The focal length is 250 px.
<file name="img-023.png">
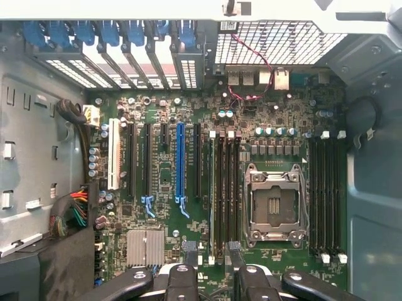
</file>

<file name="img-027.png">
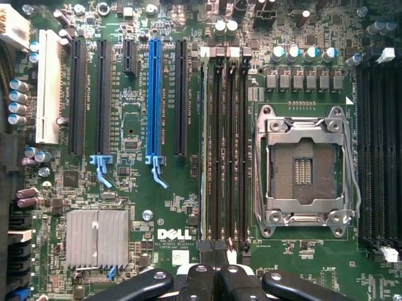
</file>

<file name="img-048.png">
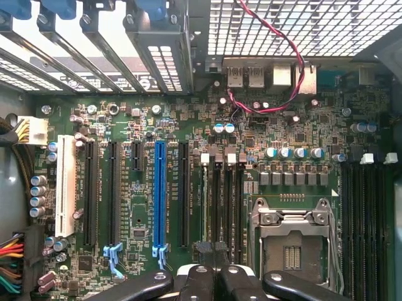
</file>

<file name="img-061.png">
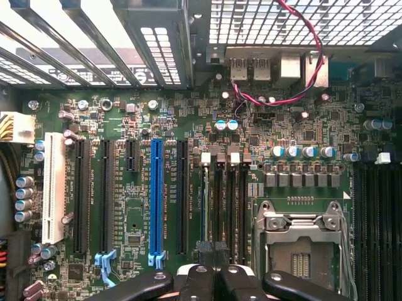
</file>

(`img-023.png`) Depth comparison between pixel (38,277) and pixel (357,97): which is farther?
pixel (357,97)

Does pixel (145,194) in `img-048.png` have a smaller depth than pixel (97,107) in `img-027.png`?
nope

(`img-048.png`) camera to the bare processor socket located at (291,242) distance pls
21.5 centimeters

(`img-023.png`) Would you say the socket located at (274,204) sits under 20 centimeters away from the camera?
nope

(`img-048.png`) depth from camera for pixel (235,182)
21.8 centimeters

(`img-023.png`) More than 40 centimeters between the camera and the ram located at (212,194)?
nope

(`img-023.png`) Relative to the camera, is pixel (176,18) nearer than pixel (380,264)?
yep

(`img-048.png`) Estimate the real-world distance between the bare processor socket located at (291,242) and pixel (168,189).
11.7 centimeters

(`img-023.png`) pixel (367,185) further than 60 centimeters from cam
nope

